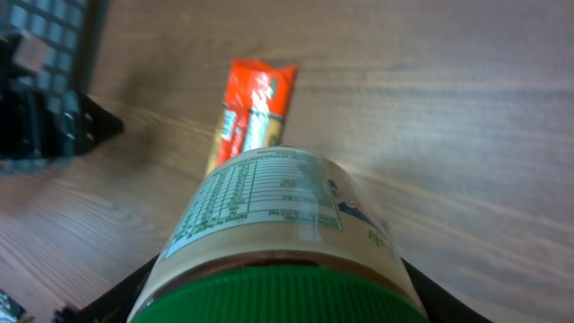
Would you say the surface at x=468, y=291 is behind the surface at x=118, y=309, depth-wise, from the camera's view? yes
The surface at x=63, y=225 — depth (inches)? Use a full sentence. The estimated depth of the surface at x=63, y=225 from the camera is 20.4 in.
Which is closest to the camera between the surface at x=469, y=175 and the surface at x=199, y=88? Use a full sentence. Of the surface at x=199, y=88 and the surface at x=469, y=175, the one nearer the lens is the surface at x=469, y=175.
